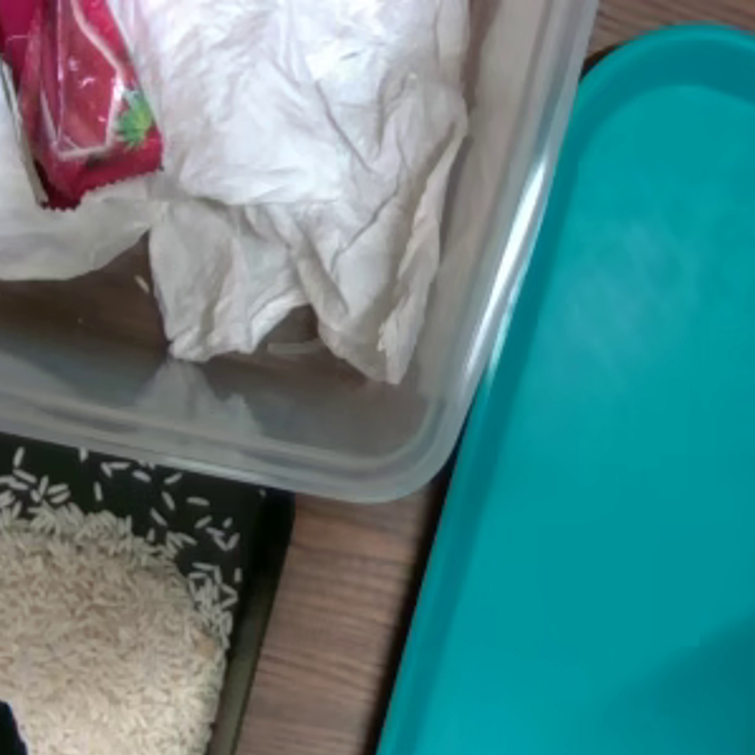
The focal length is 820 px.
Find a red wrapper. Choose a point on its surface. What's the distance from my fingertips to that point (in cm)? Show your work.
Where the fingertips would meet: at (410, 747), depth: about 9.5 cm
Red wrapper: at (94, 140), depth: about 21.9 cm
Ahead = object depth - fingertip depth = 21.9 - 9.5 = 12.4 cm
Right of the fingertips: about -8.6 cm
Down from the fingertips: about -11.9 cm
Total distance = sqrt(ahead^2 + right^2 + down^2) = sqrt(12.4^2 + (-8.6)^2 + (-11.9)^2) = 19.2 cm
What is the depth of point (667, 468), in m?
0.29
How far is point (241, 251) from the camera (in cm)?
24.5
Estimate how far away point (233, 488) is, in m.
0.28
